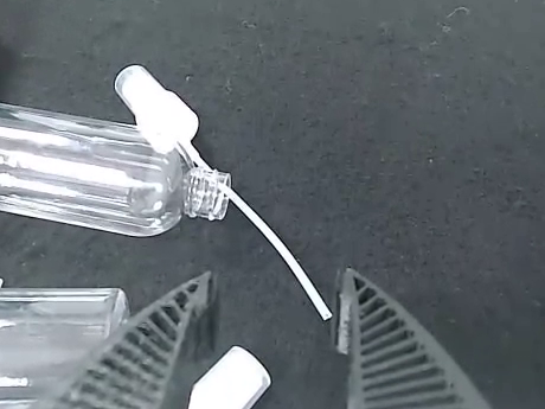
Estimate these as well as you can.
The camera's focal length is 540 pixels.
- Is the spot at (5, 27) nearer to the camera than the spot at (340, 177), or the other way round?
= spot at (340, 177)
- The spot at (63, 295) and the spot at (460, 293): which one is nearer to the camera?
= spot at (63, 295)
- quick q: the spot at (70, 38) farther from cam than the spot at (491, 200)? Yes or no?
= Yes
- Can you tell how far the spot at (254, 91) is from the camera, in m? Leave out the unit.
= 0.260
